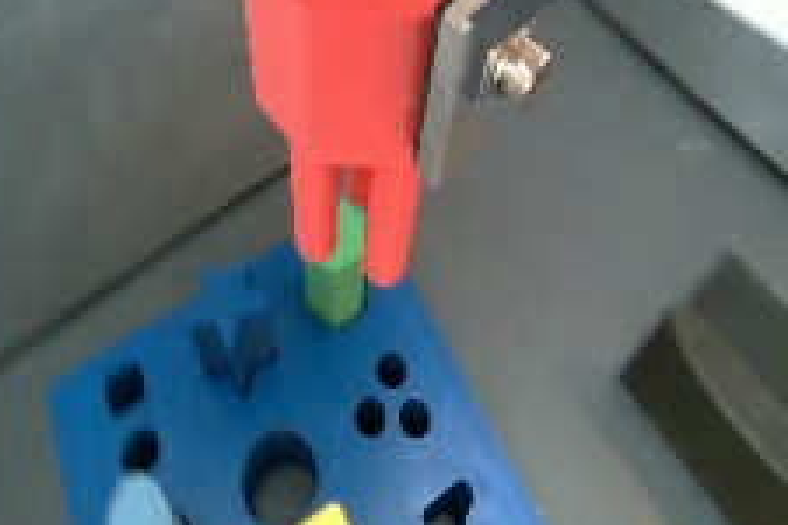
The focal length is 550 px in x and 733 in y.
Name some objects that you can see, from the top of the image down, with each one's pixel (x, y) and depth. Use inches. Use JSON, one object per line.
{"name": "green block", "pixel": [334, 288], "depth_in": 12.8}
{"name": "blue star block", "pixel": [229, 327], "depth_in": 11.8}

